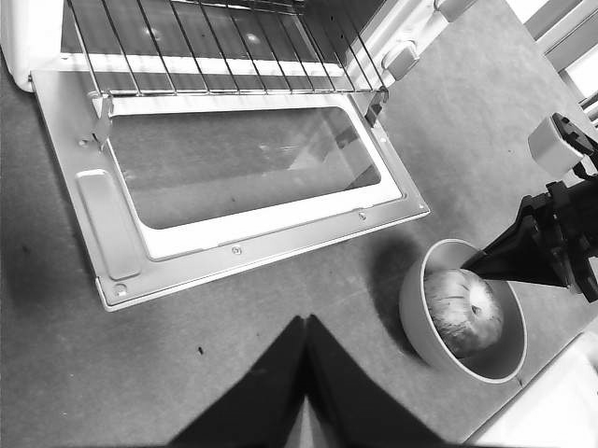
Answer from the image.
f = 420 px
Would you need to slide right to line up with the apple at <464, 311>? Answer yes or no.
yes
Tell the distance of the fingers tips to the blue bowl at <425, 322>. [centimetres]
23.1
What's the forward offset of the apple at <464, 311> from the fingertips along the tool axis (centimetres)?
19.6
